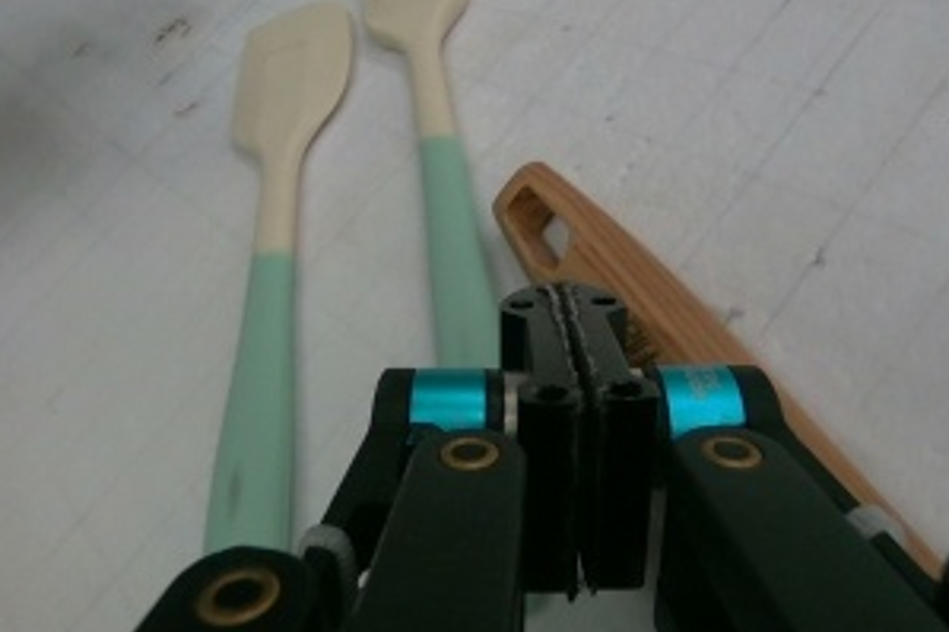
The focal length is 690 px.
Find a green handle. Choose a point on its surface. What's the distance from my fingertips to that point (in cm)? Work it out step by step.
Where the fingertips would meet: pixel (541, 356), depth ≈ 11.2 cm
Green handle: pixel (458, 271), depth ≈ 14.2 cm
Forward = object depth − fingertip depth = 14.2 − 11.2 = 3.0 cm
Right of the fingertips ≈ -1.5 cm
Down from the fingertips ≈ -1.6 cm
Distance = √(forward² + right² + down²) = √(3.0² + (-1.5)² + (-1.6)²) = 3.7 cm
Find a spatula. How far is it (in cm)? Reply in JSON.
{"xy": [296, 55], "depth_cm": 21.1}
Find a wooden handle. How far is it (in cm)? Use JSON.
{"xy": [680, 335], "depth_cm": 10.0}
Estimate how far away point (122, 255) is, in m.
0.200
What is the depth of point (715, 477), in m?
0.065
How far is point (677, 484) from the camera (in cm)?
6.8
